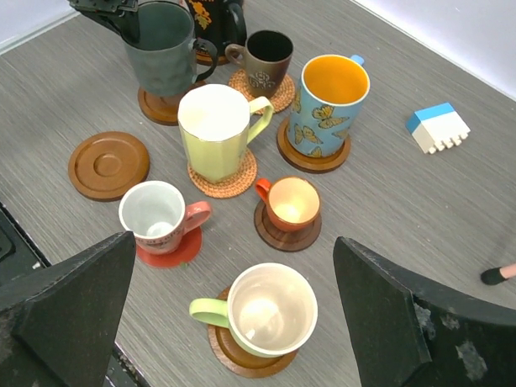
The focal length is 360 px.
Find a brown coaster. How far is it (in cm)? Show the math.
Location: (252, 366)
Edge pixels: (210, 345), (283, 368)
Apparent size = sqrt((283 - 210)**2 + (368 - 345)**2) = 77 px
Physical size ~ 8.4 cm
Distance from the camera = focal length * physical size / apparent size = 360 * 8.4 / 77 = 39.3 cm
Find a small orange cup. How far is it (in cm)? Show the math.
Location: (289, 195)
Edge pixels: (280, 178), (303, 227)
Apparent size = sqrt((303 - 280)**2 + (227 - 178)**2) = 54 px
Physical size ~ 6.6 cm
Distance from the camera = focal length * physical size / apparent size = 360 * 6.6 / 54 = 44.0 cm
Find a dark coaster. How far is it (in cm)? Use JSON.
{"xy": [289, 241], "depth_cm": 46.6}
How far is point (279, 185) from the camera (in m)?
0.441
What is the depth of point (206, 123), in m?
0.403
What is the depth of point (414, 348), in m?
0.082
